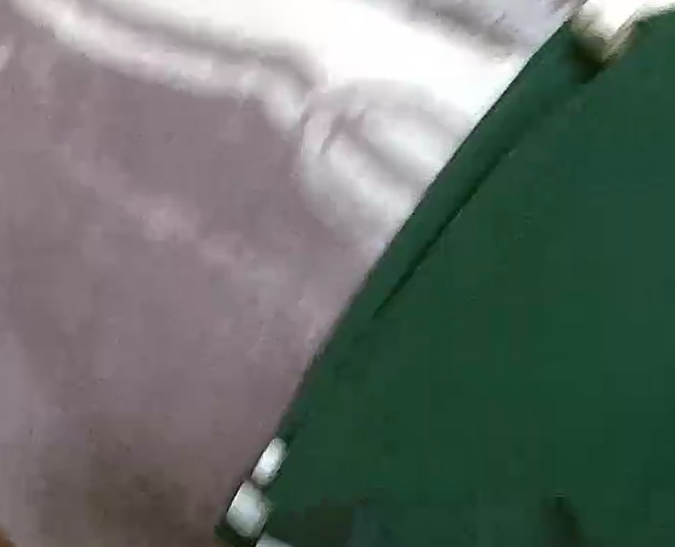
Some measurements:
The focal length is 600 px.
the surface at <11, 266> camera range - 26 cm.
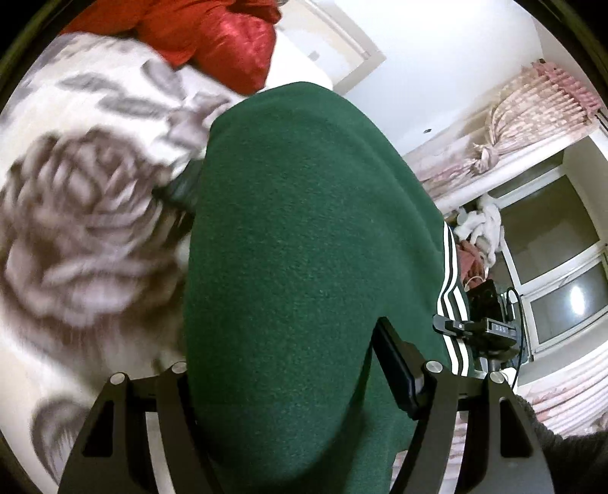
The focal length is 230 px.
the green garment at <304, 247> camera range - 9 cm.
